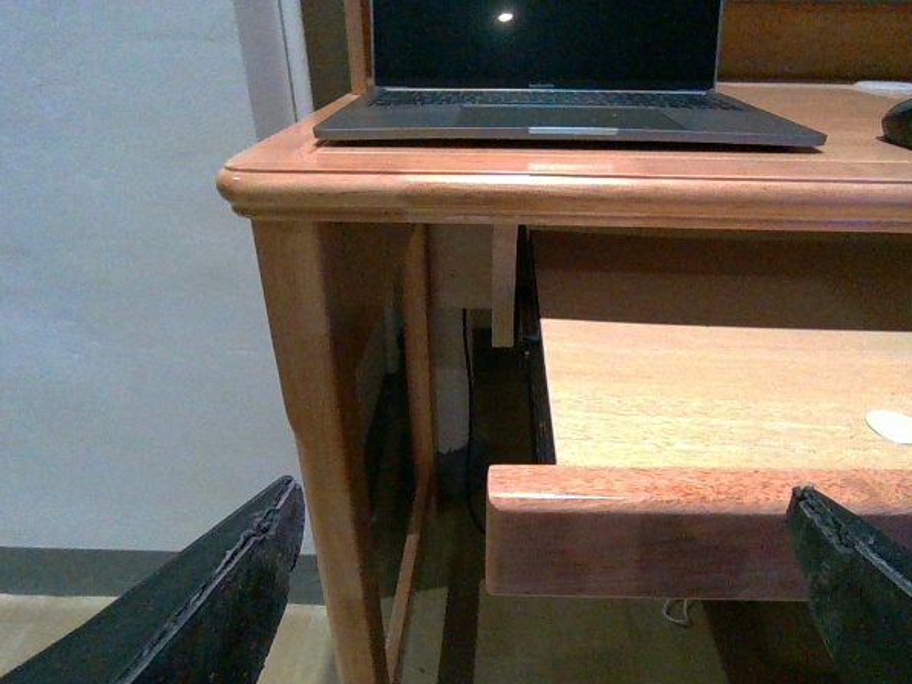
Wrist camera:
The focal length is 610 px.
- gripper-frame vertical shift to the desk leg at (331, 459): down: 18 centimeters
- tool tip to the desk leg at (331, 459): 33 centimeters
